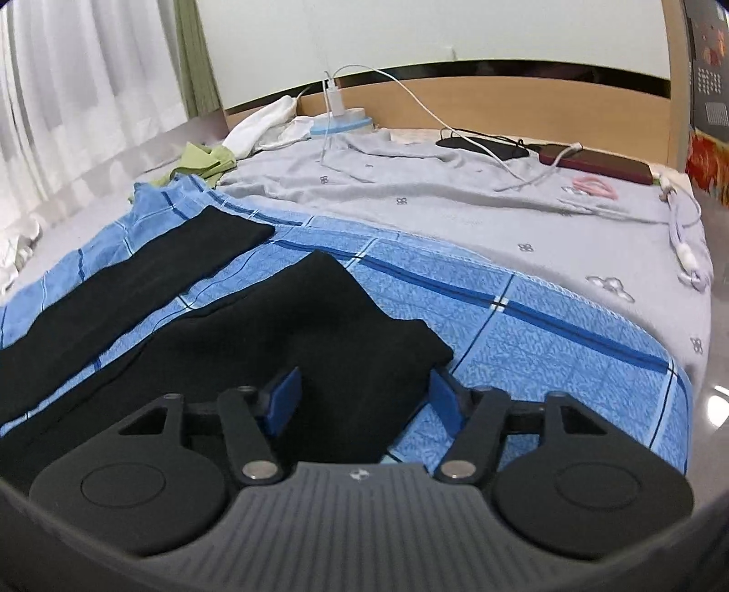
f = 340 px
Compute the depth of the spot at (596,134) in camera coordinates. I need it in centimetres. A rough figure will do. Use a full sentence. The camera depth at the spot at (596,134) is 40 cm.
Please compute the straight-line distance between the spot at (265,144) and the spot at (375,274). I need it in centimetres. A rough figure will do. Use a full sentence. The spot at (265,144) and the spot at (375,274) sit about 69 cm from each other.
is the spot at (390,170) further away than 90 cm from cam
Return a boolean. False
